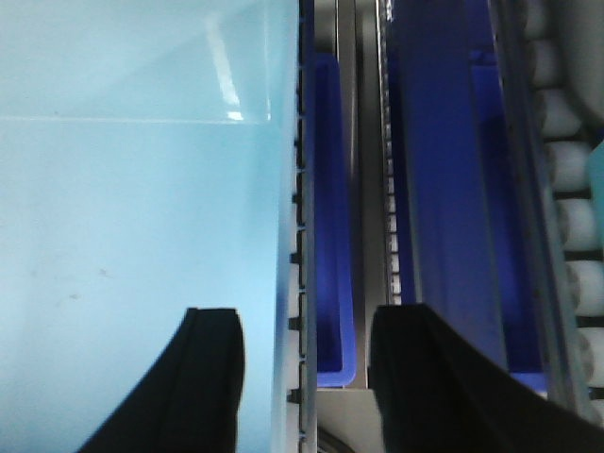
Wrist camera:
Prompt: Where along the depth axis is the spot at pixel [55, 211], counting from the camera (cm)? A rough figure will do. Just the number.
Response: 24

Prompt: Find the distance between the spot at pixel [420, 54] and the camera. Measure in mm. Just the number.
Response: 265

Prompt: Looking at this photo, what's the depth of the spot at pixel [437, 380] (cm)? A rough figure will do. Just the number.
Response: 8

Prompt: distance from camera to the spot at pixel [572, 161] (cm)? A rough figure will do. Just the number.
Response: 27

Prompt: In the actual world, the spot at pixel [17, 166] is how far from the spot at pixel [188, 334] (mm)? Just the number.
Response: 192

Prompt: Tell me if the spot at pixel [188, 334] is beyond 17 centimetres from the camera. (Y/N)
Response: N

